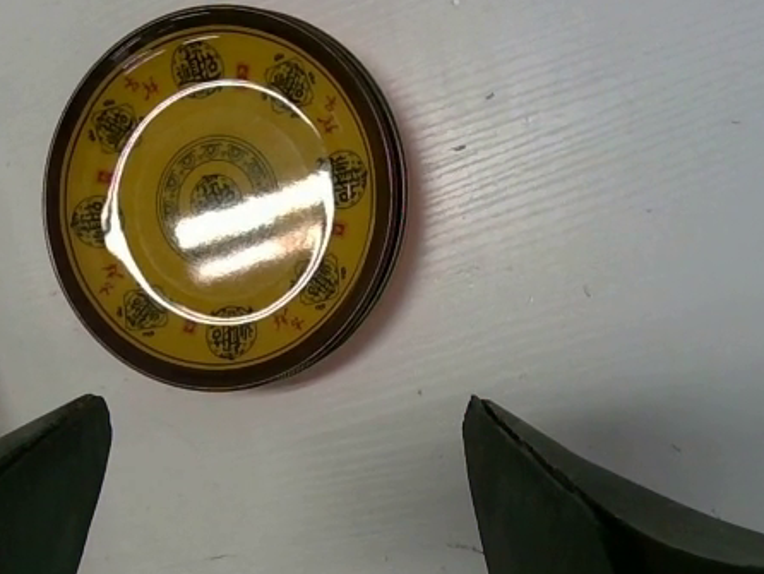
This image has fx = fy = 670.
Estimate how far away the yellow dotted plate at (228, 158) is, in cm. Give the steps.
Actual size ≈ 15.1 cm
Edges: (226, 7), (226, 388)
Size in pixels = 388 − 7 = 381 px
Distance = focal length × actual size / size in pixels = 670 × 15.1 / 381 = 26.6 cm
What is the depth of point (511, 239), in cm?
26.0
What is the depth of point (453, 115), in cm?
26.3
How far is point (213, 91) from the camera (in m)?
0.276
